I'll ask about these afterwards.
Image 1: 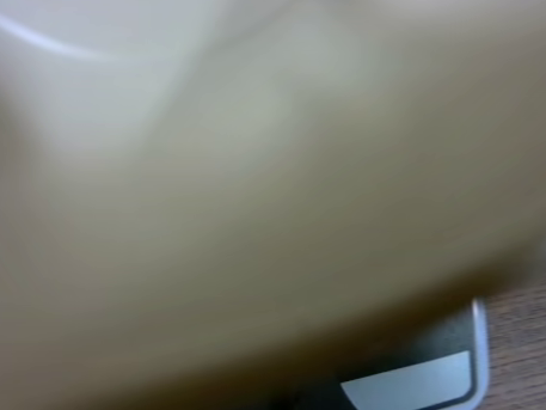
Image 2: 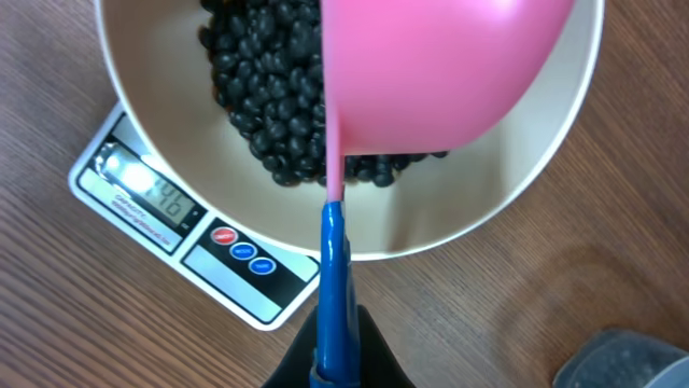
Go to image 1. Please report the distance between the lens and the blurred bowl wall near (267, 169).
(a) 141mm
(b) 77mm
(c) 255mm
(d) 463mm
(a) 141mm
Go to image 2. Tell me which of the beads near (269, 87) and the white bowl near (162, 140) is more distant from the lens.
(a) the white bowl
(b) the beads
(b) the beads
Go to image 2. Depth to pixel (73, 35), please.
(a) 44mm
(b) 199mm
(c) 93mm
(b) 199mm
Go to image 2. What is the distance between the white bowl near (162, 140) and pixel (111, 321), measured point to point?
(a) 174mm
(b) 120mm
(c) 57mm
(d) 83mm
(a) 174mm
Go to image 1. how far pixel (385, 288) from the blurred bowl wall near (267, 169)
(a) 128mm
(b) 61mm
(b) 61mm
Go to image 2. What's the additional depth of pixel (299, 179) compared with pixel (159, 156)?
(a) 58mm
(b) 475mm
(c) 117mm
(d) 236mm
(a) 58mm
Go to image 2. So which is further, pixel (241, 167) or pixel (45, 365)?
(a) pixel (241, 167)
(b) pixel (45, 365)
(b) pixel (45, 365)
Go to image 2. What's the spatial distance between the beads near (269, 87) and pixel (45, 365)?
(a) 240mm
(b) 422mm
(a) 240mm
